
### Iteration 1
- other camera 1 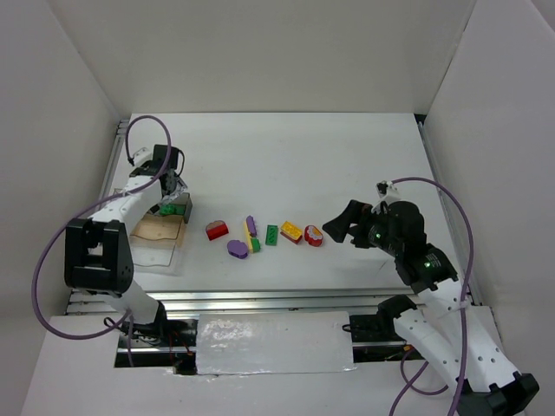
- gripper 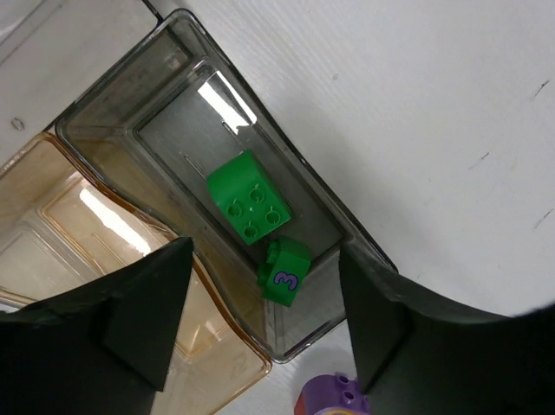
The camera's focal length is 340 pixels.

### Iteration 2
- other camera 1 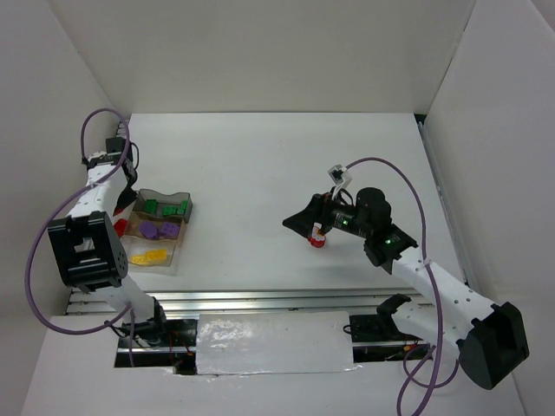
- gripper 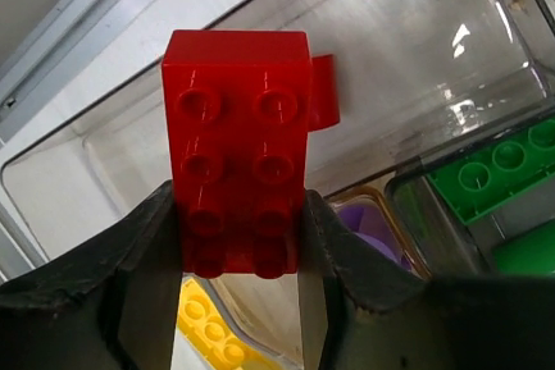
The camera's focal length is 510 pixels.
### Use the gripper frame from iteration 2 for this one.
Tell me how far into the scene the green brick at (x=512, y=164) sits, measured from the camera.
~20.8 centimeters

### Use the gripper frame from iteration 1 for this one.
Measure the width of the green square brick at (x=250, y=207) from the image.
~3.4 centimeters

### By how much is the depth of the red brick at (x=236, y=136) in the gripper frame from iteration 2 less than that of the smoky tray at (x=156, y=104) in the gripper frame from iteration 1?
8.7 centimeters

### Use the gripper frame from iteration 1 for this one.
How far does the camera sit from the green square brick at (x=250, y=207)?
~20.2 centimeters

